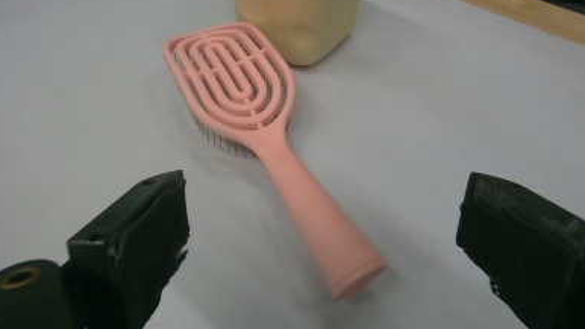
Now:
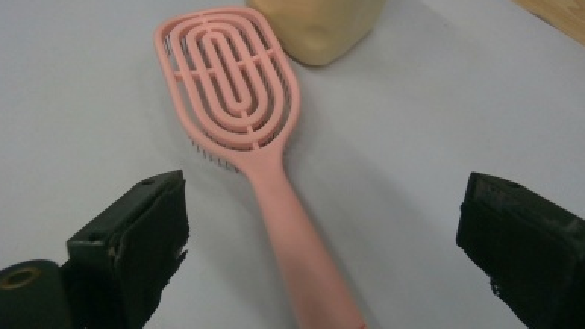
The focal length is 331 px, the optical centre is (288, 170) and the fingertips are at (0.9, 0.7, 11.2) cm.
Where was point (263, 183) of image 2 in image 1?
[270, 154]
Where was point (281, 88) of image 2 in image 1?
[277, 78]
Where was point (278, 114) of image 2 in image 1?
[276, 99]
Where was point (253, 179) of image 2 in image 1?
[260, 151]
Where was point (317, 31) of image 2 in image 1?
[303, 29]
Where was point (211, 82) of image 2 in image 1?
[215, 78]
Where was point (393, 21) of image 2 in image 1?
[367, 28]
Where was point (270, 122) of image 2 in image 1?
[270, 105]
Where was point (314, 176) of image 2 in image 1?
[317, 154]
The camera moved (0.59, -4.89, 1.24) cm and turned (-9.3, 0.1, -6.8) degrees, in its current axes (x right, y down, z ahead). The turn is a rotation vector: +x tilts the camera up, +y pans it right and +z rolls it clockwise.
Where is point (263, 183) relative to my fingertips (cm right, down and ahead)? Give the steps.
In image 1: (270, 154)
Lens distortion: small
With the camera's turn undone = (270, 154) rotated by (9.3, -0.1, 6.8) degrees = (274, 97)
Shift in y = 97 - 183 = -86 px
Pixels from centre = 97 - 170 = -73 px
Depth = (focal length × move down - pixels from centre × move ahead) / shift = (331 × (-4.89) - (-73) × 1.24) / (-86) = (-1618.59 - (-90.52)) / (-86) = -1528.07 / (-86) = 17.8 cm
Right of the camera = (x - centre x) × depth / focal length = (263 - 288) × 17.8 / 331 = -1.3 cm
Down from the camera = (y - centre y) × depth / focal length = (183 - 170) × 17.8 / 331 = 0.7 cm
From the fingertips = (right, down, depth) - fingertips = (-1.3, 0.7, 17.8) - (0.9, 0.7, 11.2) = (-2.2, 0.0, 6.6) cm
Between the fingers? no
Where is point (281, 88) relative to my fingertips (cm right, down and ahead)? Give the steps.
In image 1: (277, 78)
Lens distortion: small
With the camera's turn undone = (277, 78) rotated by (9.3, -0.1, 6.8) degrees = (291, 16)
Shift in y = 16 - 88 = -72 px
Pixels from centre = 16 - 170 = -154 px
Depth = (focal length × move down - pixels from centre × move ahead) / shift = (331 × (-4.89) - (-154) × 1.24) / (-72) = (-1618.59 - (-190.96)) / (-72) = -1427.63 / (-72) = 19.8 cm
Right of the camera = (x - centre x) × depth / focal length = (281 - 288) × 19.8 / 331 = -0.4 cm
Down from the camera = (y - centre y) × depth / focal length = (88 - 170) × 19.8 / 331 = -4.9 cm
From the fingertips = (right, down, depth) - fingertips = (-0.4, -4.9, 19.8) - (0.9, 0.7, 11.2) = (-1.3, -5.6, 8.6) cm
Between the fingers? no
